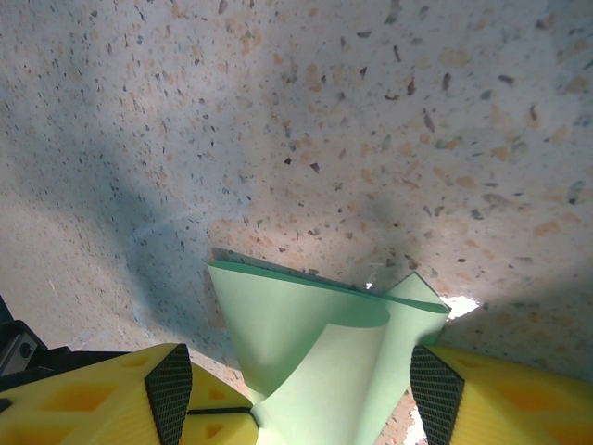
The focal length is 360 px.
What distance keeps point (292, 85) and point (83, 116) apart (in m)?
0.116

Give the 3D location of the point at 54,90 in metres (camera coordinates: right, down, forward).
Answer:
(-0.111, -0.062, 0.163)

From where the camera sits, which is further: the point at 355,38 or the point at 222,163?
the point at 222,163

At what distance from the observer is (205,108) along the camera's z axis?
0.105 m

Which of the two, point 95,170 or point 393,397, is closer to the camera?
point 393,397

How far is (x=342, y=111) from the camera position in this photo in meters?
0.079

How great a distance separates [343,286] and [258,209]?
34 millimetres

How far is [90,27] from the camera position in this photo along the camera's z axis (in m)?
0.125

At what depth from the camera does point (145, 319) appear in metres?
0.205

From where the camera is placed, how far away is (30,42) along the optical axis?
15.9cm

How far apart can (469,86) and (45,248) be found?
320 millimetres

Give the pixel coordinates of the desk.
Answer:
(371,93)

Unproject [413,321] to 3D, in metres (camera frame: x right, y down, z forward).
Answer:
(0.028, 0.023, 0.087)

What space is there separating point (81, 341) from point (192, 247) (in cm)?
26.7

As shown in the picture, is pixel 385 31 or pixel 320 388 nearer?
pixel 385 31

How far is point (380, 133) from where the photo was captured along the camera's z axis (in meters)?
0.075

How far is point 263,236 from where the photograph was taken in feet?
0.365

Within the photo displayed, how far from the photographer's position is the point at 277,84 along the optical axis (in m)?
0.087
